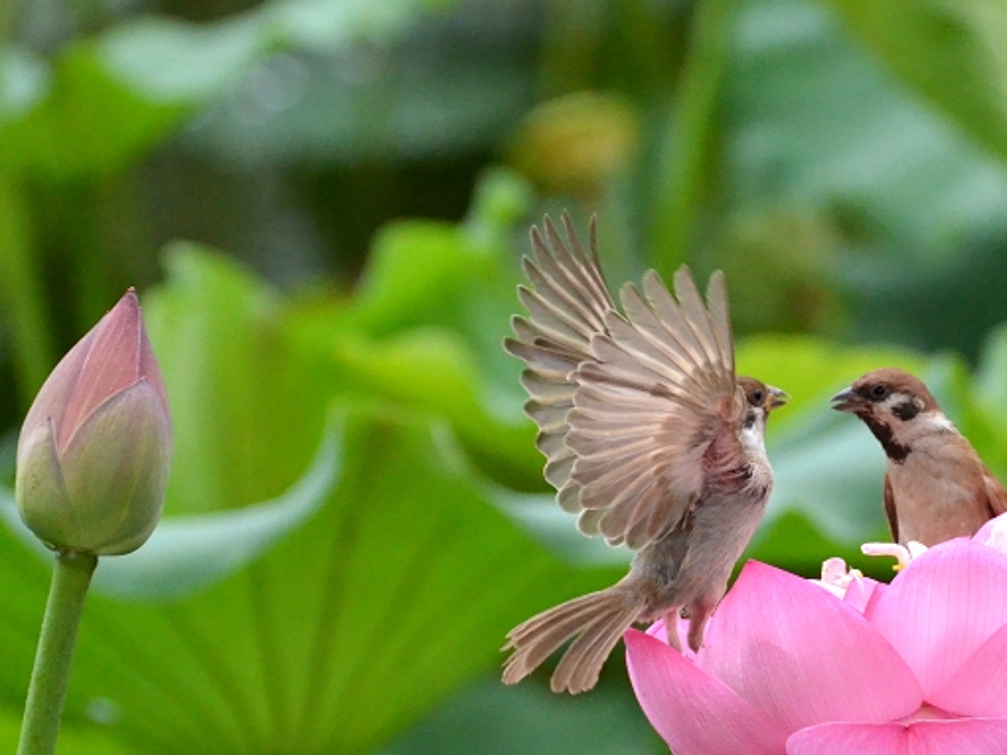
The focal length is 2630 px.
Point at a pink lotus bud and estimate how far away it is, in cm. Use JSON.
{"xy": [97, 441], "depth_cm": 76.6}
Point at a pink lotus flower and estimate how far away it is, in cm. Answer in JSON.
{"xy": [911, 692], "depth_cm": 79.4}
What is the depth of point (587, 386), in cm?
85.9
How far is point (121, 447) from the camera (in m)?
0.77
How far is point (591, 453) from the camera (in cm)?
87.5
